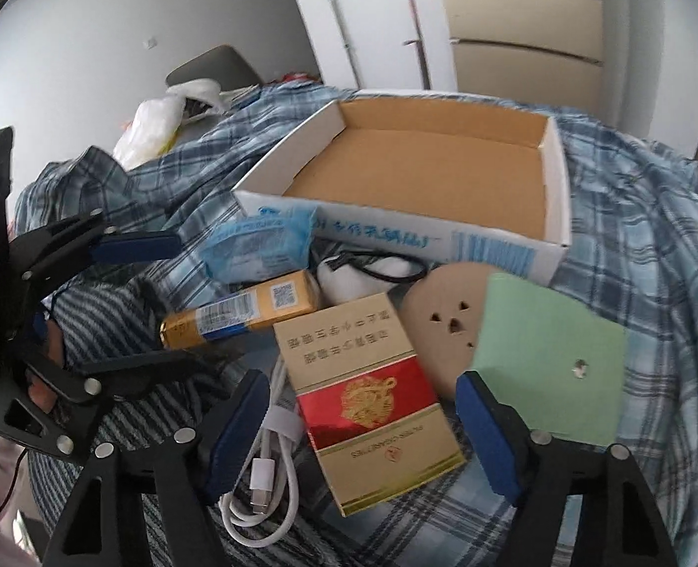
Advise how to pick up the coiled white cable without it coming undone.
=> Grip it at the strap that holds the coils together and lift gently.
Am I right that the surface at x=191, y=253 is closer to the camera than the point seen at x=549, y=365, or not? (yes/no)
=> No.
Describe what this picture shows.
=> Black gripper fingers with blue pads reach over a plaid cloth holding a cigarette pack, a coiled white cable, an empty open box and other small items.
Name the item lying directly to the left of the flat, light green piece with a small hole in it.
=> A round tan piece with holes
Distance of the blue tissue pack seen at x=256, y=250 from the lens? Use centimetres.
=> 18.1 cm.
Is it the gold box seen at x=242, y=310 or the red-and-gold carton seen at x=365, y=409 that's closer to the camera?
=> The red-and-gold carton.
